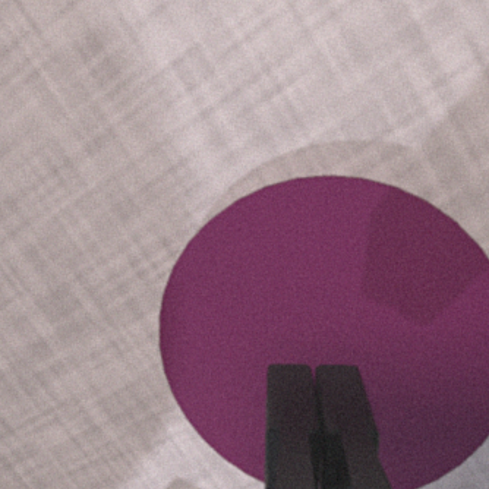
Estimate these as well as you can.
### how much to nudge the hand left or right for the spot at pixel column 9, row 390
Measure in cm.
left by 8.9 cm

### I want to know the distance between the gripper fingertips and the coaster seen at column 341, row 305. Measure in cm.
2.3 cm

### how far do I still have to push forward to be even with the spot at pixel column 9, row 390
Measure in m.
0.033 m

